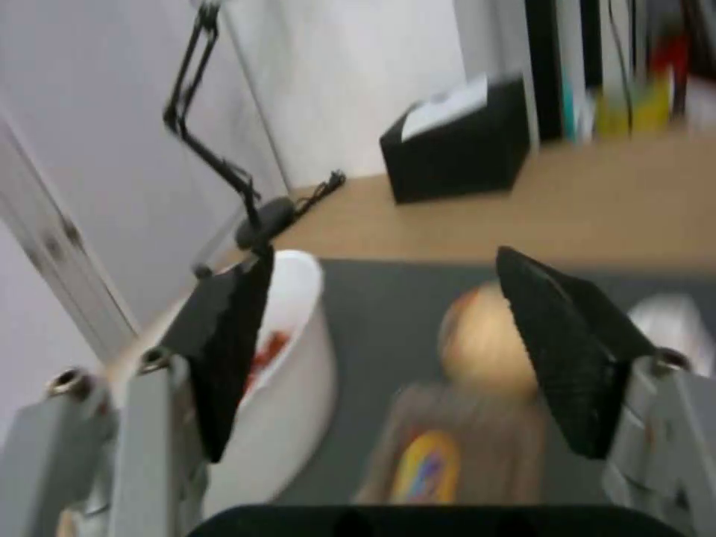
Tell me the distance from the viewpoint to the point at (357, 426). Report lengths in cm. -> I'd say 36.2 centimeters.
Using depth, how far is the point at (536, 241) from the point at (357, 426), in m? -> About 0.310 meters, straight-line.
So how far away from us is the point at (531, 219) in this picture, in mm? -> It's 531 millimeters away.
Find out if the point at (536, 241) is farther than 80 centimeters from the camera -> No.
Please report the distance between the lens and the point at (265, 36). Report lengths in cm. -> About 82.3 centimeters from the camera.
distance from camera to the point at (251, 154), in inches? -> Approximately 38.4 inches.
